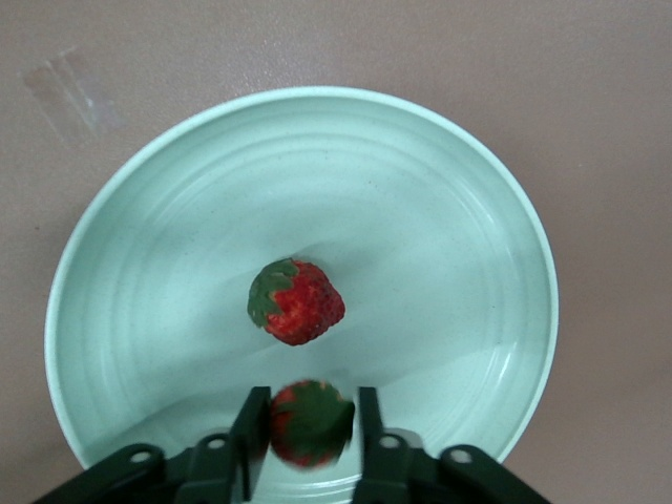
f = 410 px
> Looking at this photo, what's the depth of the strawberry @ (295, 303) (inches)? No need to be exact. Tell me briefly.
The strawberry @ (295, 303) sits 6 inches from the camera.
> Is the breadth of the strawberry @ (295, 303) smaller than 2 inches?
Yes.
